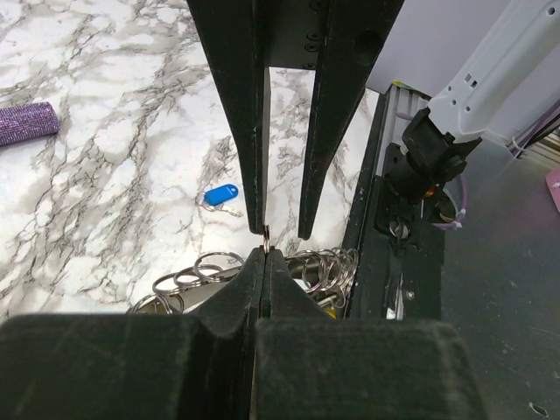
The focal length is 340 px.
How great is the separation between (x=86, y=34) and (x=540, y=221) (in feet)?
2.771

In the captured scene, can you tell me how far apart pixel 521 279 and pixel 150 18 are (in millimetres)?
763

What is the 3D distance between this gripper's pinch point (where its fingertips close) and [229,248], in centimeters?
26.8

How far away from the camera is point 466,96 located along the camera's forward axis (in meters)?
0.382

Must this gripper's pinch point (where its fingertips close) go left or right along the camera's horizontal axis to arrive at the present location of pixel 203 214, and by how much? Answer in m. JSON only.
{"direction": "left", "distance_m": 0.091}

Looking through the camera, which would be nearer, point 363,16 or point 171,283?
point 363,16

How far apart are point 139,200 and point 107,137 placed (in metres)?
0.108

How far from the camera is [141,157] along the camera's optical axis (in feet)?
1.453

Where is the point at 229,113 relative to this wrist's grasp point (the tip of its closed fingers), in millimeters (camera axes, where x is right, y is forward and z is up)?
(-11, -34, 53)

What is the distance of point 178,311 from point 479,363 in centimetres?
36.9

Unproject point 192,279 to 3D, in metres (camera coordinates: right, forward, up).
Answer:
(-0.098, 0.376, -0.072)

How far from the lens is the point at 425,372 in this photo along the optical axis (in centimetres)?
3.1

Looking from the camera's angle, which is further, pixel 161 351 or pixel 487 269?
pixel 487 269

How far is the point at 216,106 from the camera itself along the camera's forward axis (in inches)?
21.19

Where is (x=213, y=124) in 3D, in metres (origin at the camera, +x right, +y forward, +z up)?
(-0.104, 0.513, 0.134)

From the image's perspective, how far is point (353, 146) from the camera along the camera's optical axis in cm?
58.4

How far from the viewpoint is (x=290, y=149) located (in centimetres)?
53.3

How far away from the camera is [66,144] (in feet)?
1.382

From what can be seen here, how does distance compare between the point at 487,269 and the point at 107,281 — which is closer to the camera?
the point at 107,281

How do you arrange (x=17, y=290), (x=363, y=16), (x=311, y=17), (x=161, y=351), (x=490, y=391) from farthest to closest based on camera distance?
(x=490, y=391) > (x=17, y=290) > (x=311, y=17) > (x=363, y=16) > (x=161, y=351)

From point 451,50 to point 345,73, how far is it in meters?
0.688

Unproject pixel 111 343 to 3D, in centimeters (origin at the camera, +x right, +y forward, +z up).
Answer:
(-1.6, 3.2, -1.2)

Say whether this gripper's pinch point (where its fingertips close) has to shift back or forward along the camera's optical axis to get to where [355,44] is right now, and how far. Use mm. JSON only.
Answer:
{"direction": "back", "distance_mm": 50}

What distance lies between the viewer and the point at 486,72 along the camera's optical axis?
35.7 centimetres

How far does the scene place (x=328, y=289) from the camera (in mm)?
416

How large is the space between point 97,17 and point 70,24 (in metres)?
0.051

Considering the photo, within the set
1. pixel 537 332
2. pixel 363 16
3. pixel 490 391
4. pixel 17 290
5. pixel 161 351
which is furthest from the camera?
pixel 537 332
